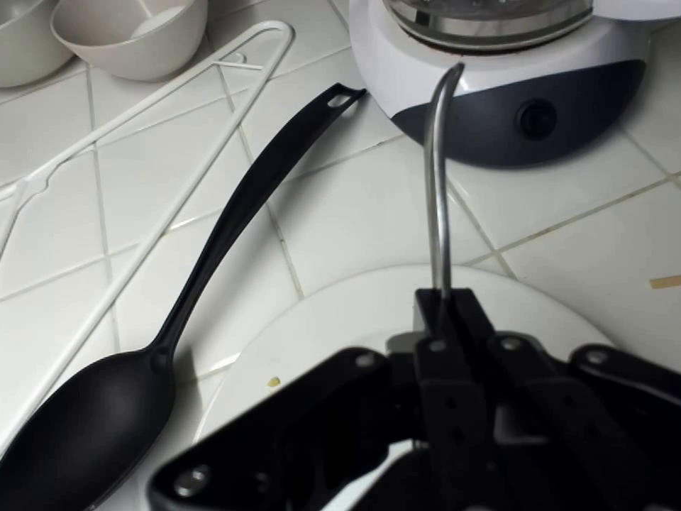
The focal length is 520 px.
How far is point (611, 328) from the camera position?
255 millimetres

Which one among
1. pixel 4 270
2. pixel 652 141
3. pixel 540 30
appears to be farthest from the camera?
pixel 4 270

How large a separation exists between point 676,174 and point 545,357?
0.235 metres

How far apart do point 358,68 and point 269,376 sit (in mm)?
253

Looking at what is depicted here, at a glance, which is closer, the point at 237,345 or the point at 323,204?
the point at 237,345

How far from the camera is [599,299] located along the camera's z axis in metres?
0.264

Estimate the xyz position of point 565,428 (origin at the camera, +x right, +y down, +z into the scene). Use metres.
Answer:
(0.039, 0.030, 0.089)

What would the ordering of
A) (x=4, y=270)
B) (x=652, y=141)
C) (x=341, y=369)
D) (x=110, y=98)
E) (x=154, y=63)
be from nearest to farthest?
(x=341, y=369)
(x=652, y=141)
(x=4, y=270)
(x=154, y=63)
(x=110, y=98)

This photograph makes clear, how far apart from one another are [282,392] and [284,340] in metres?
0.166

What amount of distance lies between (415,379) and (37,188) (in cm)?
38.5

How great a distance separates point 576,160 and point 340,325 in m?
0.177

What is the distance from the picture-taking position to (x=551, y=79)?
0.292 metres

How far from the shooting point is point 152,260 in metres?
0.342

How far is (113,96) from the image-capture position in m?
0.446

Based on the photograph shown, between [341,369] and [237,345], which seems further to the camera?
[237,345]

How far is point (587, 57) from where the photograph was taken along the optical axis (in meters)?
0.291

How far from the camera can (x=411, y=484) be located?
85 mm

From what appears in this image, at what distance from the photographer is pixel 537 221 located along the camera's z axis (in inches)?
11.69

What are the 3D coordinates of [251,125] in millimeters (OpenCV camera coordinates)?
(-66, -97, 391)

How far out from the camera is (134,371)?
278 millimetres

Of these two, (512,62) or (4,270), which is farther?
(4,270)

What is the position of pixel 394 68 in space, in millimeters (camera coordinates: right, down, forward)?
(34, -118, 327)

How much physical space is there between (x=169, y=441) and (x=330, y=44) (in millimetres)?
318
